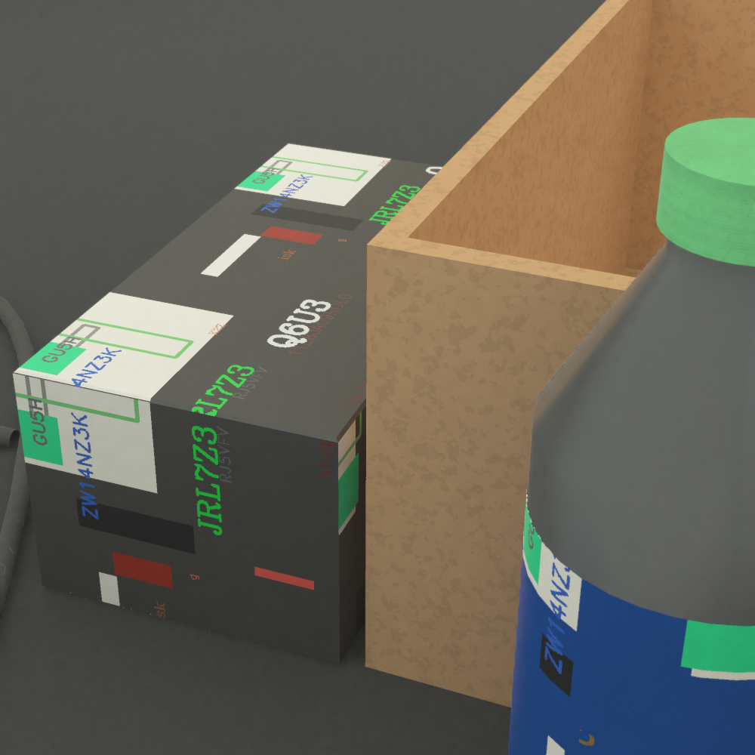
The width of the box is 8.9 cm.
